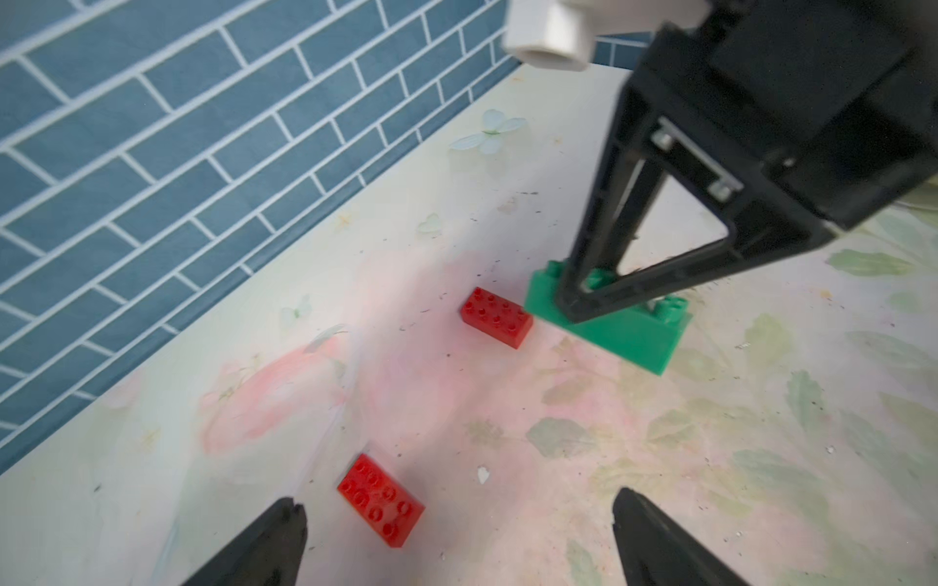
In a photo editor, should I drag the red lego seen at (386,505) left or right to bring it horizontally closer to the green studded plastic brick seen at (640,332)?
right
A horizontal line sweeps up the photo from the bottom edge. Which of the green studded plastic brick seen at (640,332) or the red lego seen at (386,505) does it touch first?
the red lego
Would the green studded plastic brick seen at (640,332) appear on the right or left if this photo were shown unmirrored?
right
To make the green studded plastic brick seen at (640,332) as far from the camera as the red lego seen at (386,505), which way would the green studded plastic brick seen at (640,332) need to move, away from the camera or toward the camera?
away from the camera
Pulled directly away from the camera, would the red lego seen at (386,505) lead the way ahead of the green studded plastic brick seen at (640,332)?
yes
